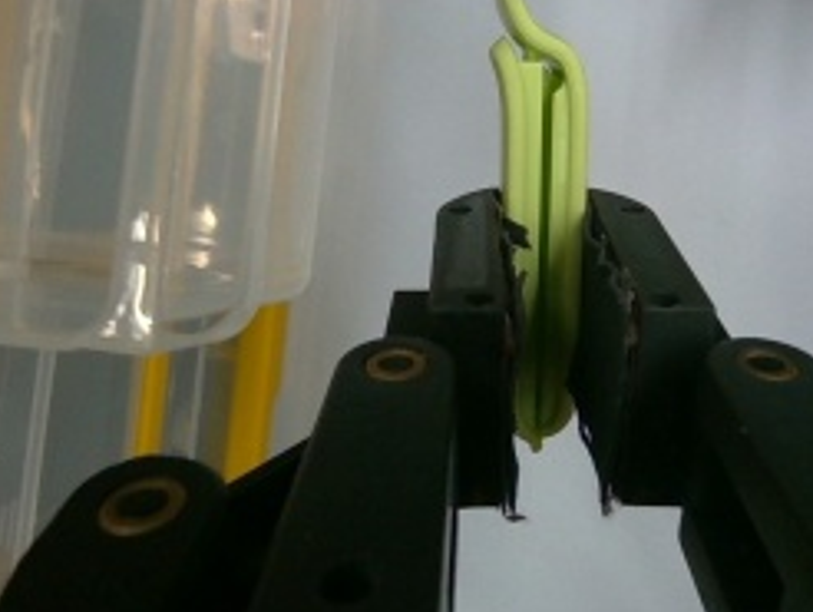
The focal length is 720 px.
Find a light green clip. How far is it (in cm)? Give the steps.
Location: (537, 71)
Edge pixels: (504, 201), (587, 195)
Size in the image = sqrt((587 - 504)**2 + (201 - 195)**2) = 83 px
Actual size ~ 1.2 cm
Distance = focal length * actual size / size in the image = 720 * 1.2 / 83 = 10.4 cm
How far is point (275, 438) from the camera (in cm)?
37.2
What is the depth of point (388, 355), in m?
0.074
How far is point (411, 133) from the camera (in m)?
0.374
